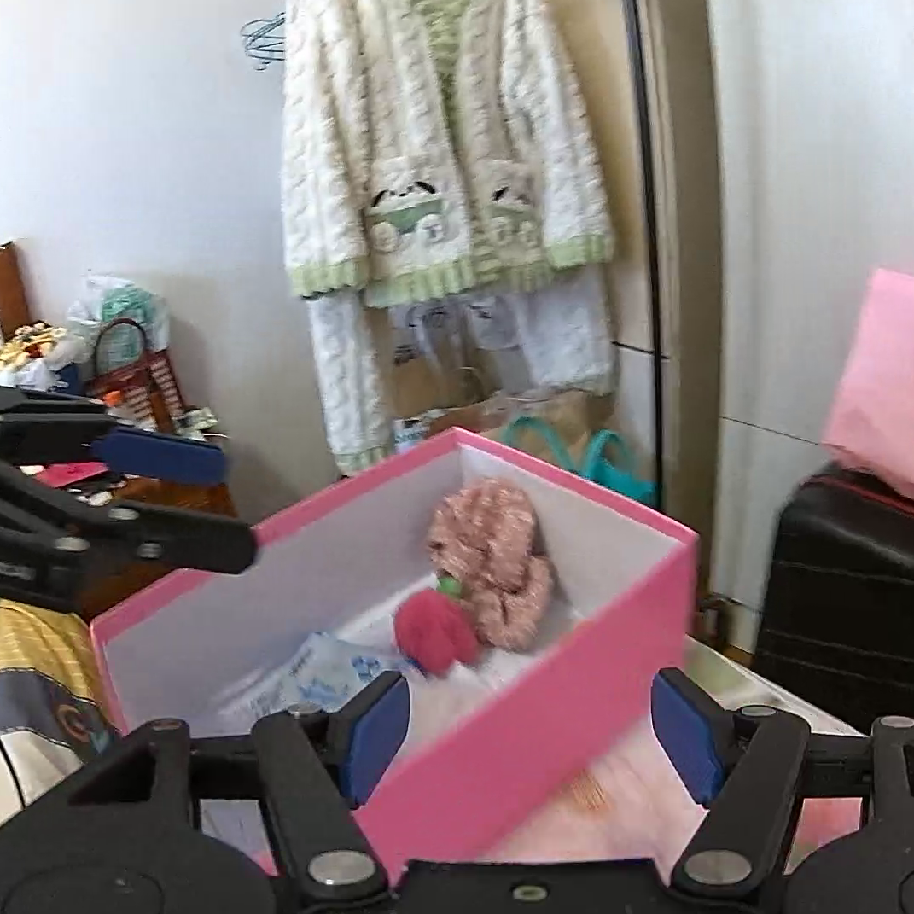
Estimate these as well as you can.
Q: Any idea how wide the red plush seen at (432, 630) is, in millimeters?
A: Around 49 mm, I'd say.
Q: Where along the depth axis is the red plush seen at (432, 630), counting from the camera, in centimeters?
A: I'd say 37.6 cm.
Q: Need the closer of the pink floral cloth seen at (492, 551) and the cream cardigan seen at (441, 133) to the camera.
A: That's the pink floral cloth.
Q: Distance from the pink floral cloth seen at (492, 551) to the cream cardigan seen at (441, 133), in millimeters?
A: About 762 mm apart.
